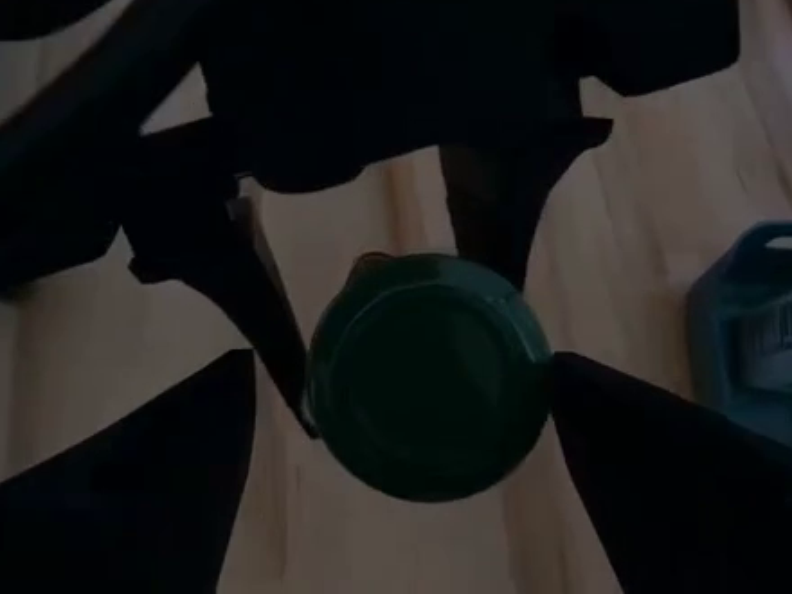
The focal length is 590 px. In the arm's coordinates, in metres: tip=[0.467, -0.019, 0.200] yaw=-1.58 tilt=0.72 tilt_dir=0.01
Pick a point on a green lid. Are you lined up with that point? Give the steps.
Green lid: pixel (429, 375)
Where the gripper would land if lowered straight down: (413, 374)
Error right in the picture ≈ 0.002 m
Error up in the picture ≈ -0.001 m
Picture right, in the arm's axes = (cos(yaw), sin(yaw)) = (cos(-1.58), sin(-1.58)) = (-0.009, -1.000)
Picture up, in the arm's axes = (-sin(yaw), cos(yaw)) = (1.000, -0.009)
Move = error right × picture right + error up × picture up = 0.002 × (-0.009, -1.000) + (-0.001) × (1.000, -0.009) = (-0.001, -0.002) m
New position = tip + move = (0.467, -0.019) + (-0.001, -0.002) = (0.466, -0.021) m
Distance to move = √((-0.001)² + (-0.002)²) = 0.002 m
Lined up (within 0.02 m)? 0.002 < 0.02, so yes
